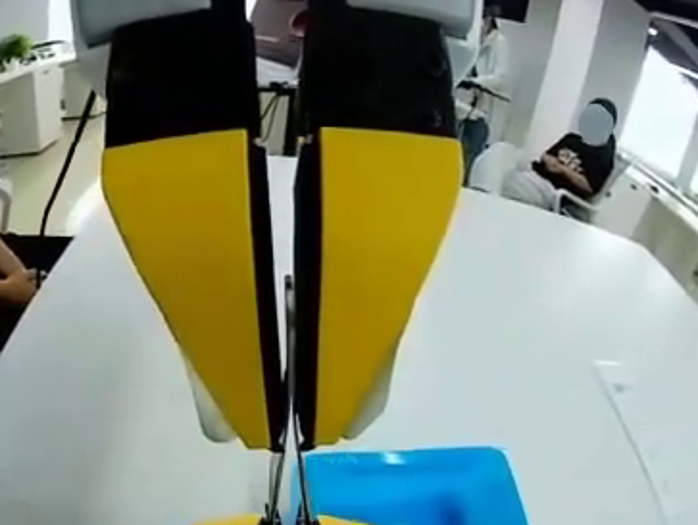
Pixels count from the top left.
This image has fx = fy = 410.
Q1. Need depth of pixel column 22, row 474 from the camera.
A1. 6.3 in.

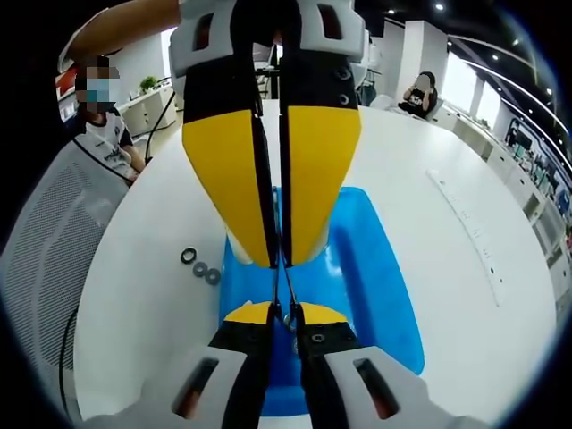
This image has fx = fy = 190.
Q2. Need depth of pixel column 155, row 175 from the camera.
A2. 10.8 in.

